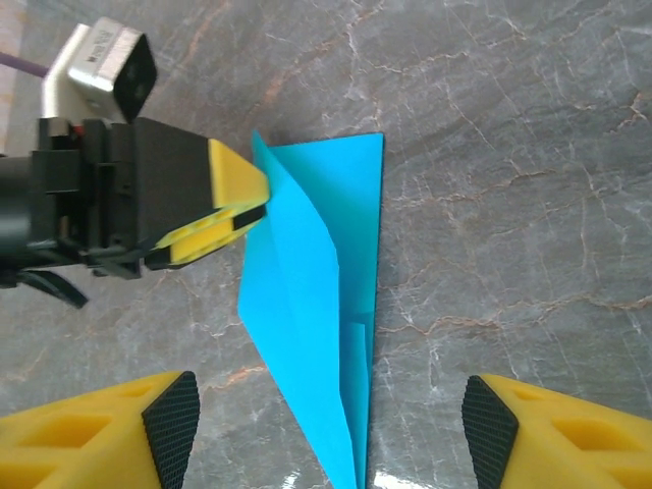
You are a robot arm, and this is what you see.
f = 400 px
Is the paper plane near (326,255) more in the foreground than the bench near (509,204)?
No
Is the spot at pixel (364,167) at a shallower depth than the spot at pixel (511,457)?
No
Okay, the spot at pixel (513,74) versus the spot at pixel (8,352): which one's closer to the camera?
spot at pixel (513,74)
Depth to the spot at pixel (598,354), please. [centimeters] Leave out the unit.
13.9
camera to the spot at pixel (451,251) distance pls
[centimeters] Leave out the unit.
17.5
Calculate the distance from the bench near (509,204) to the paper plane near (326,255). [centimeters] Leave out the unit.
8.4
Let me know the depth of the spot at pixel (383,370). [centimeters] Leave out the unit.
18.6
